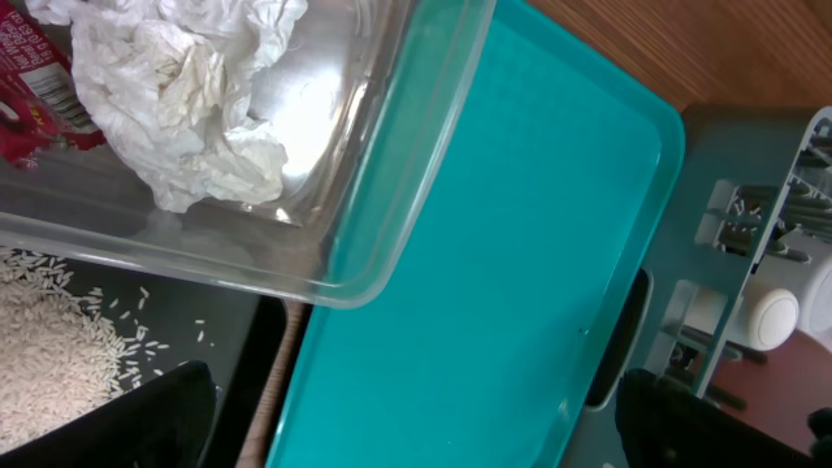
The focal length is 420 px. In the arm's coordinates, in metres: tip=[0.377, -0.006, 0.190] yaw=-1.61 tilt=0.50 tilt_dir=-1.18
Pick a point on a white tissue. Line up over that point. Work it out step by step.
White tissue: at (169, 53)
Where the gripper would land: (277, 217)
Offset right in the image ≈ -0.046 m
Offset up in the image ≈ 0.085 m
Image right, in the arm's axes = (cos(yaw), sin(yaw)) = (cos(-1.61), sin(-1.61)) = (-0.039, -0.999)
Image up, in the arm's axes = (-sin(yaw), cos(yaw)) = (0.999, -0.039)
Move = offset right * image right + offset up * image up = -0.046 * (-0.039, -0.999) + 0.085 * (0.999, -0.039) = (0.087, 0.043) m
New position = tip + move = (0.377, -0.006) + (0.087, 0.043) = (0.464, 0.037) m
Distance to move = sqrt(0.087^2 + 0.043^2) = 0.097 m
Lined up before the move (within 0.02 m)? 0.097 >= 0.02, so no
